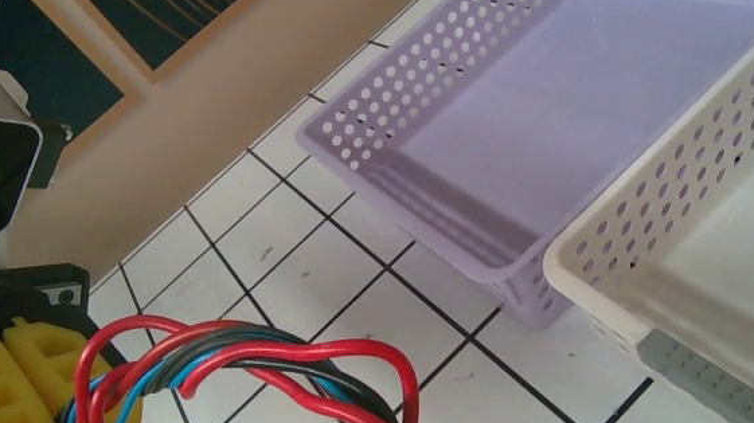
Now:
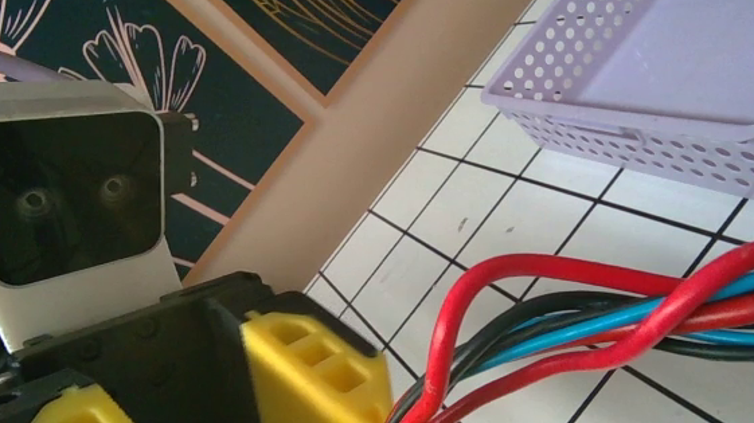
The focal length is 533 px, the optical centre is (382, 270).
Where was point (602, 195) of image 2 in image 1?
[392, 263]
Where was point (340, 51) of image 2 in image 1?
[177, 24]
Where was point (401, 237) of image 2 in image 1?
[207, 248]
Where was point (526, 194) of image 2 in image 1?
[329, 239]
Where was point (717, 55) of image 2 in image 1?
[517, 149]
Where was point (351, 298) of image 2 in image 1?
[143, 305]
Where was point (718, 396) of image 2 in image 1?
out of view
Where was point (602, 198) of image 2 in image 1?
[392, 266]
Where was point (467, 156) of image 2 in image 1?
[289, 176]
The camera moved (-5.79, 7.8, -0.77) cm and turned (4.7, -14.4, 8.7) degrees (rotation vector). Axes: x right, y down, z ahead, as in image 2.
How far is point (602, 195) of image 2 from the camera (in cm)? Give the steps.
Same point in image 1: (392, 263)
Lens distortion: small
Without the rotation = (392, 263) rotated by (-4.7, 14.4, -8.7) degrees = (531, 295)
Shift in y = 295 - 195 = 100 px
Pixels from centre = 295 - 270 = 25 px
Depth = (focal length * move down - pixels from centre * move ahead) / shift = (533 * 7.8 - 25 * (-0.77)) / 100 = (4157.4 - (-19.25)) / 100 = 4176.65 / 100 = 41.8 cm
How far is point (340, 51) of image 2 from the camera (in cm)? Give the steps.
Same point in image 1: (177, 24)
Lens distortion: small
Without the rotation = (177, 24) rotated by (-4.7, 14.4, -8.7) degrees = (296, 110)
Shift in y = 110 - 51 = 59 px
Pixels from centre = 110 - 270 = -160 px
Depth = (focal length * move down - pixels from centre * move ahead) / shift = (533 * 7.8 - (-160) * (-0.77)) / 59 = (4157.4 - 123.2) / 59 = 4034.2 / 59 = 68.4 cm
